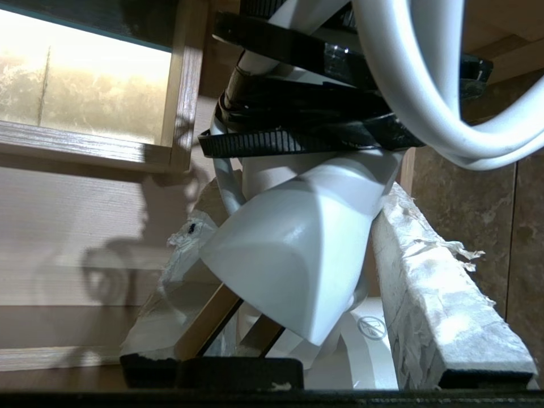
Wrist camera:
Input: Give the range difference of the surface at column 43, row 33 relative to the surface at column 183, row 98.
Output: Just about 8.4 centimeters.
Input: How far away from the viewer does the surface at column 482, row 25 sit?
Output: Depth: 34.1 centimeters.
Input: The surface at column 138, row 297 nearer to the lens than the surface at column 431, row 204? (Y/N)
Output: Y
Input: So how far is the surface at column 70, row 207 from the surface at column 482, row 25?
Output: Roughly 46.1 centimeters in a straight line.
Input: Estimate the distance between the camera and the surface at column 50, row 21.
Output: 42.4 centimeters from the camera.
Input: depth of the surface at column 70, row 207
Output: Estimated at 40.9 centimeters.
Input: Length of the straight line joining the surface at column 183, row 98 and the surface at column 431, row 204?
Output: 38.0 centimeters or so.
